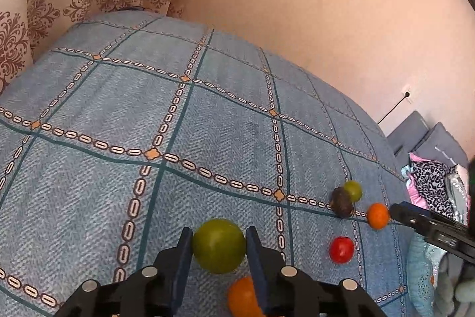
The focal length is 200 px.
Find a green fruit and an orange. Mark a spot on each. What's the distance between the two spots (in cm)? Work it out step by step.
Green fruit: at (218, 242), depth ~ 11.1 cm
Orange: at (242, 302), depth ~ 11.1 cm
Difference across the image ~ 4.4 cm
Depth difference = 11.1 - 11.1 = 0.0 cm
Total distance = sqrt(difference across the image**2 + depth difference**2) = sqrt(4.4**2 + 0.0**2) = 4.4 cm
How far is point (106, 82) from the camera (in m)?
0.183
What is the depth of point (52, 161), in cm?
12.4
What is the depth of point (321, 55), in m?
0.909
